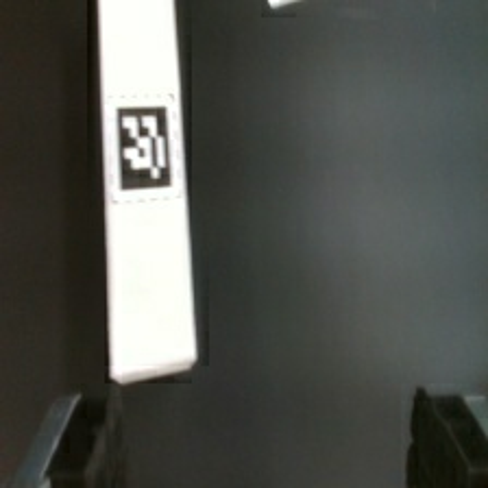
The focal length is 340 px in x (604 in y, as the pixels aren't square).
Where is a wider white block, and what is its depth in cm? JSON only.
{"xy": [149, 286], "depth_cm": 13.2}
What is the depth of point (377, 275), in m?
0.188
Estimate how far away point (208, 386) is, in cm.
16.0
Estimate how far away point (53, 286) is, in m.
0.153
